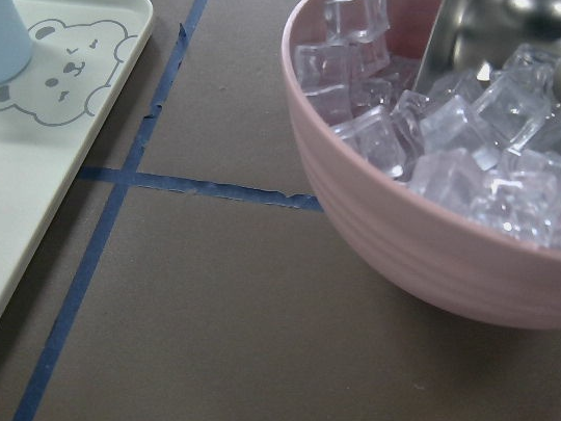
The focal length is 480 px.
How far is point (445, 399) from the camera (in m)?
0.227
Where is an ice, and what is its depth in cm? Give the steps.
Position in the image: (446, 178)
Edges: (419, 160), (480, 191)
Span in pixels = sqrt((480 - 419)^2 + (191 - 160)^2) = 68 px
Actual span ≈ 2.6 cm
Distance = focal length * actual span / span in pixels = 480 * 2.6 / 68 = 18.4 cm
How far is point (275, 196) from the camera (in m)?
0.288
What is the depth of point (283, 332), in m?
0.247
